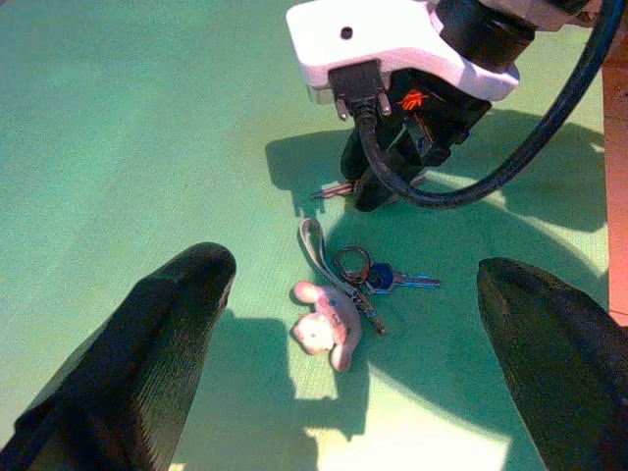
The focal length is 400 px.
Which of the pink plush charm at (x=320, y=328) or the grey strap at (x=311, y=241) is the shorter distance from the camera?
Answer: pink plush charm
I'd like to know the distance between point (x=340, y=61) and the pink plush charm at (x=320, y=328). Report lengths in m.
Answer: 0.135
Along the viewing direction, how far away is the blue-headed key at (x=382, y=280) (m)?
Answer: 0.241
